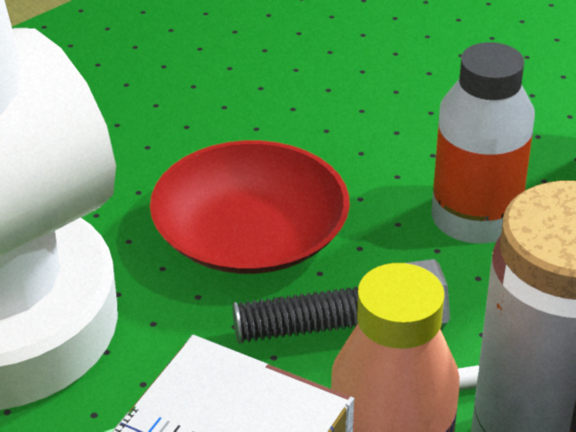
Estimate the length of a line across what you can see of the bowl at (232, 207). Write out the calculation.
Real size ≈ 9.9 cm
Endpoints: (150, 207), (348, 207)
Apparent size = 348 - 150 = 198 px
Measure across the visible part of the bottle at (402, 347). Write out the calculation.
Real size ≈ 3.8 cm
Endpoints: (342, 347), (447, 347)
Apparent size = 447 - 342 = 105 px
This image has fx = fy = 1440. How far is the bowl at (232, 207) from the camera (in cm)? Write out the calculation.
Distance = focal length · real size / apparent size = 1440 · 9.9 / 198 = 72.0 cm
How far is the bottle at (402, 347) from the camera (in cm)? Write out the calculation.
Distance = focal length · real size / apparent size = 1440 · 3.8 / 105 = 52.1 cm
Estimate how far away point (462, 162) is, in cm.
70.4
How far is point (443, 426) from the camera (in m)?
0.525
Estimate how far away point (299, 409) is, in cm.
43.3
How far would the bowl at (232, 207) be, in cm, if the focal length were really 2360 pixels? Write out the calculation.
Distance = focal length · real size / apparent size = 2360 · 9.9 / 198 = 118.0 cm
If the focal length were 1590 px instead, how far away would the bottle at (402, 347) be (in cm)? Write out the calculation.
Distance = focal length · real size / apparent size = 1590 · 3.8 / 105 = 57.5 cm
